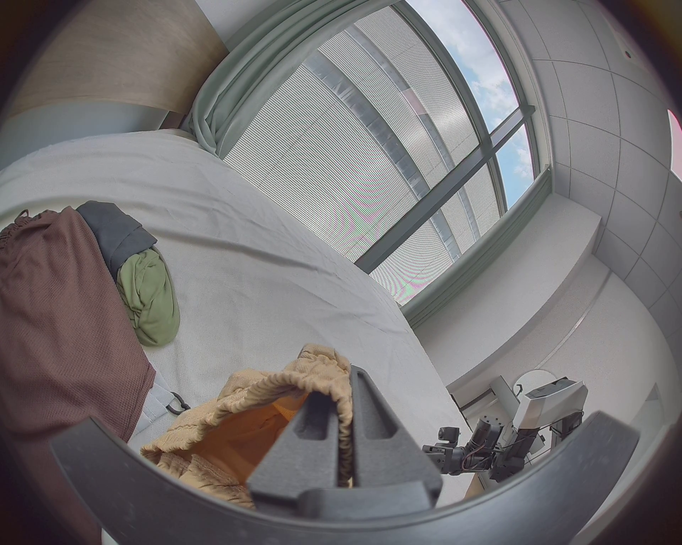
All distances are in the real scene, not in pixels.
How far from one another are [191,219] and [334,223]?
1.046 meters

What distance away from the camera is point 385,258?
1.499 m

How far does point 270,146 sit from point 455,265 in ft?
6.182

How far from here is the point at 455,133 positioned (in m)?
1.093

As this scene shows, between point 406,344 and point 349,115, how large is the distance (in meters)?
1.397

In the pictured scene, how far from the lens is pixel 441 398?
0.739 metres

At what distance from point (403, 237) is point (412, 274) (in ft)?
1.526

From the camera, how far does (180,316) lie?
0.726 feet

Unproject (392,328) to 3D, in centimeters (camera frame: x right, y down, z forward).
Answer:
(29.3, 30.9, 97.7)

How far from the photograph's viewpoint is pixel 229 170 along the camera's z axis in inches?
31.39

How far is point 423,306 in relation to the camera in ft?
6.021

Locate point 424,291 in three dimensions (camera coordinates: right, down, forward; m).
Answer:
(0.874, 0.197, 1.795)

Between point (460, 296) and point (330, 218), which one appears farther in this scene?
point (460, 296)

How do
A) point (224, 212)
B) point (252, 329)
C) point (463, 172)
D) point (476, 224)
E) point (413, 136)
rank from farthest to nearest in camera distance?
point (476, 224)
point (463, 172)
point (413, 136)
point (224, 212)
point (252, 329)

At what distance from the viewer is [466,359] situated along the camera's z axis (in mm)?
1547

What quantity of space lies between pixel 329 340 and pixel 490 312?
1.962 meters

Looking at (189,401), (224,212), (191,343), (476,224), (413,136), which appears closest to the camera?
(189,401)

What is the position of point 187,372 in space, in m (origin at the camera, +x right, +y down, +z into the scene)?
(-0.201, 0.131, 0.178)

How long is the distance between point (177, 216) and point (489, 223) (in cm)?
242.1

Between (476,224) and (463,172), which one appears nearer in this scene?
(463,172)

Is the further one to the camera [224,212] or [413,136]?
[413,136]

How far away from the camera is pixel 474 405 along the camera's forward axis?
1579mm

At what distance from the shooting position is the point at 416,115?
3.182 ft
